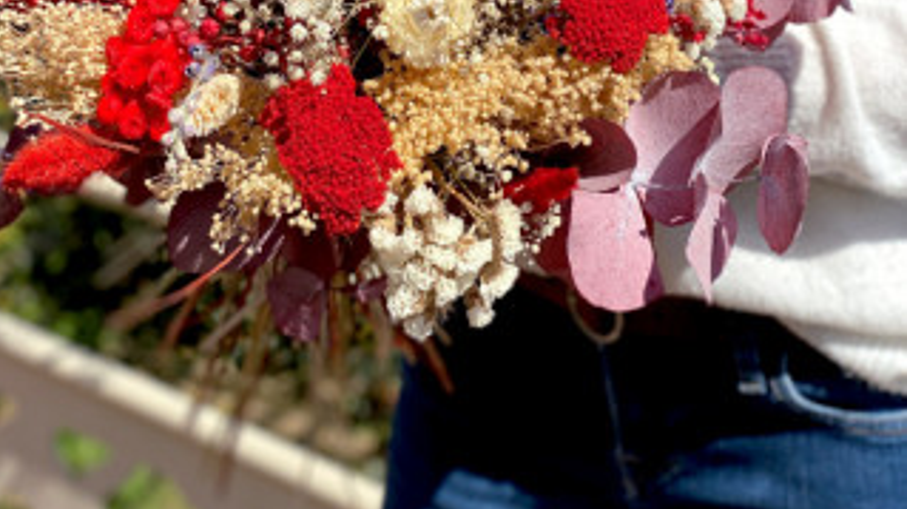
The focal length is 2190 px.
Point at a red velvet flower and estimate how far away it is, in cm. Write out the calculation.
Location: (334, 146)
Endpoints: (305, 81), (359, 220)
Apparent size = sqrt((359 - 305)^2 + (220 - 81)^2) = 149 px
Real size ≈ 6.6 cm
Distance from the camera = focal length * real size / apparent size = 2190 * 6.6 / 149 = 97.0 cm
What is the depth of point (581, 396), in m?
1.21
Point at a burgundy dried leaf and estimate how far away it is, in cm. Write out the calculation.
Location: (672, 143)
Endpoints: (663, 223), (680, 75)
Apparent size = sqrt((680 - 663)^2 + (223 - 75)^2) = 149 px
Real size ≈ 6.9 cm
Distance from the camera = focal length * real size / apparent size = 2190 * 6.9 / 149 = 101.4 cm
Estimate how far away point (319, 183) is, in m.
0.96
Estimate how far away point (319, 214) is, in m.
0.97
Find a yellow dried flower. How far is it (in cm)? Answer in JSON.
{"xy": [49, 55], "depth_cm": 100.9}
